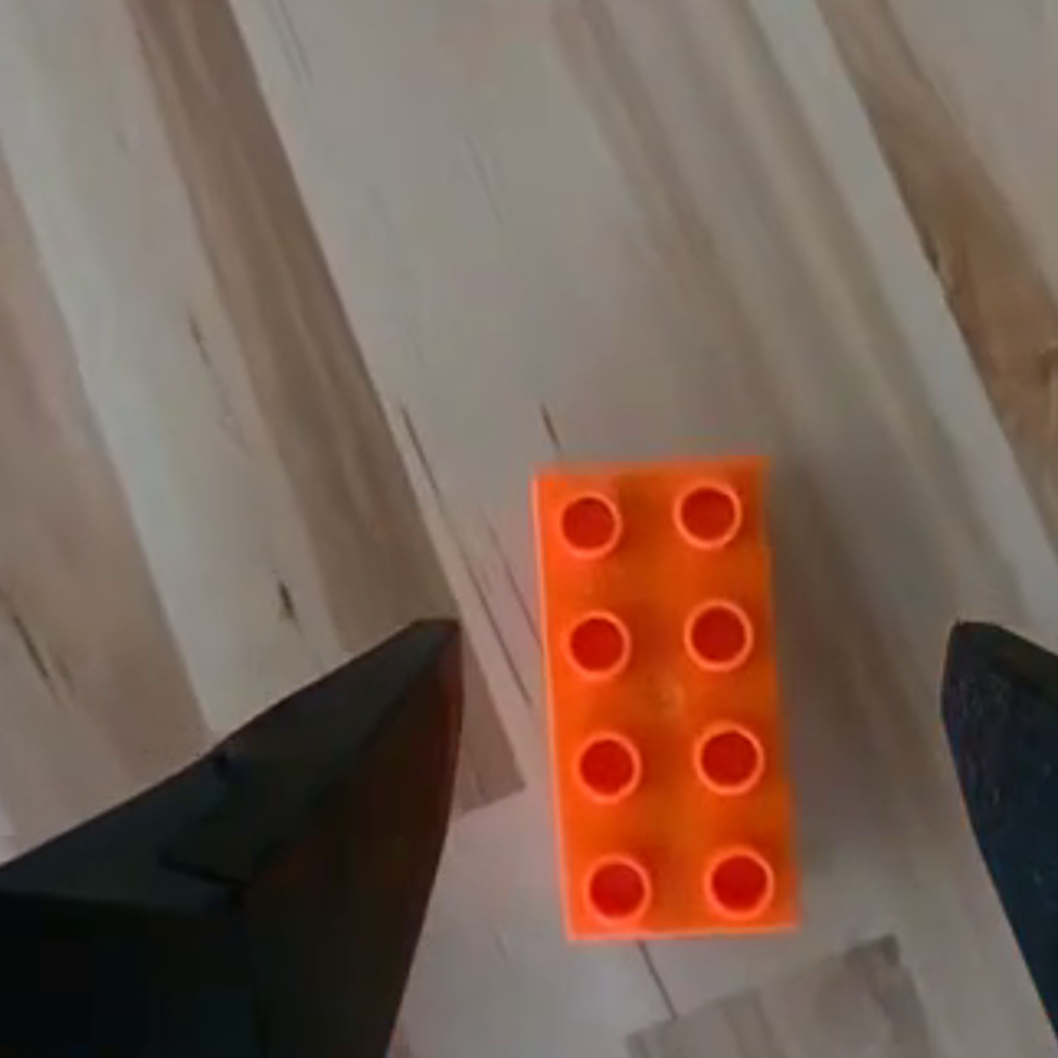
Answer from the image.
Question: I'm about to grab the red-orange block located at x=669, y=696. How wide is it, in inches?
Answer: Something like 1.1in.

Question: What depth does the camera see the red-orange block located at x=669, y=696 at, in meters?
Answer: About 0.129m from the camera.

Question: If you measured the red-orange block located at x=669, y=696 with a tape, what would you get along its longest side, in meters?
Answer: 0.057m, roughly.

